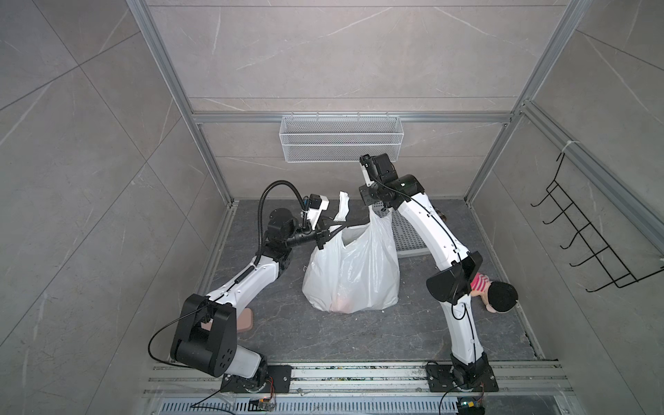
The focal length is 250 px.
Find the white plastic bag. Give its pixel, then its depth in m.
(355, 269), 0.820 m
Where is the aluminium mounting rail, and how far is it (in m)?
(164, 380), 0.764 m
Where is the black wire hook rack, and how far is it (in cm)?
(621, 277), 59.5 cm
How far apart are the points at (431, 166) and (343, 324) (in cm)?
76.8
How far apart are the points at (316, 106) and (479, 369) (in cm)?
95.1
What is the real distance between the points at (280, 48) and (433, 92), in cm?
53.1
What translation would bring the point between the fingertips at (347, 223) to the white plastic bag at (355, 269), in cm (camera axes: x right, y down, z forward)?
2.9, 14.8, 8.0
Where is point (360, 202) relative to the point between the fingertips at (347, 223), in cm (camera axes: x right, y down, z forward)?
4.4, -6.5, 5.0
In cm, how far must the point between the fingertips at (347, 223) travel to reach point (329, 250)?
9.9
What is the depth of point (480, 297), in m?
0.898
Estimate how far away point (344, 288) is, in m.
0.812
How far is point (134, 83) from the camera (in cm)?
69.3
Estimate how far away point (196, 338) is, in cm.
45.2
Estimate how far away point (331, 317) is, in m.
0.873
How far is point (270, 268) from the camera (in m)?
0.590
